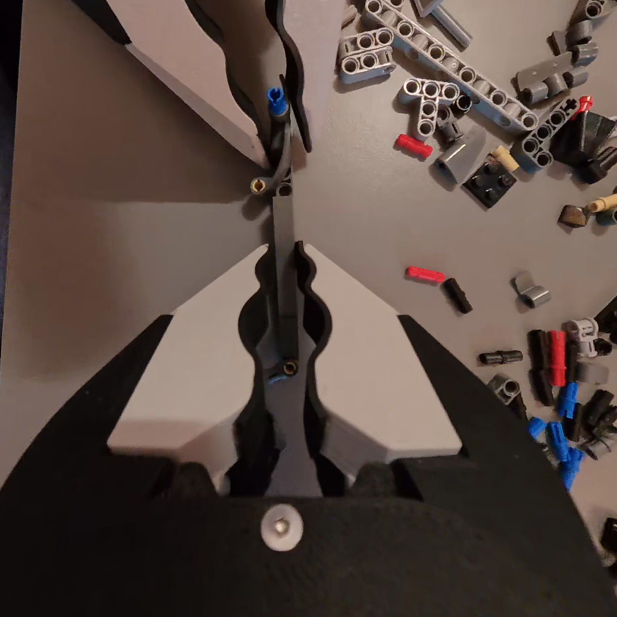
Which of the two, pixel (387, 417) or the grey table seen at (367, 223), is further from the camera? The grey table seen at (367, 223).
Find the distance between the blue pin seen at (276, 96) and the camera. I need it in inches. 4.5 in.
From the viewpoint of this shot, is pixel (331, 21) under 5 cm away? nope
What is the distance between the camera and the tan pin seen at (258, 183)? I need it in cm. 13.9 cm or so.
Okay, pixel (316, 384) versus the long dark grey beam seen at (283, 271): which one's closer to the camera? Pixel (316, 384) is nearer the lens.
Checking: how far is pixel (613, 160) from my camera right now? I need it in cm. Looks like 15.4 cm.
